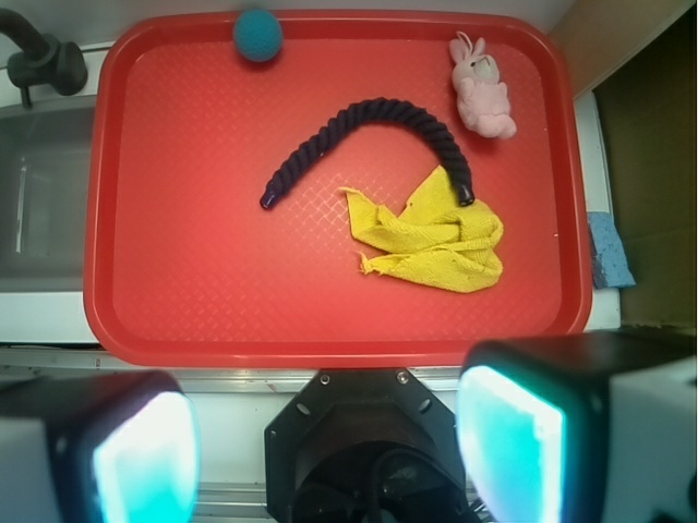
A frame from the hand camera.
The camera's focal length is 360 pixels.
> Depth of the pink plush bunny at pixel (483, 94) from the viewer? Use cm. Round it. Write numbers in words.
Twenty-eight centimetres
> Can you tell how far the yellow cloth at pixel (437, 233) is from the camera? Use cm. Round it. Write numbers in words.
Twenty-seven centimetres
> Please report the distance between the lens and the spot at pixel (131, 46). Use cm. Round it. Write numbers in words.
Thirty centimetres
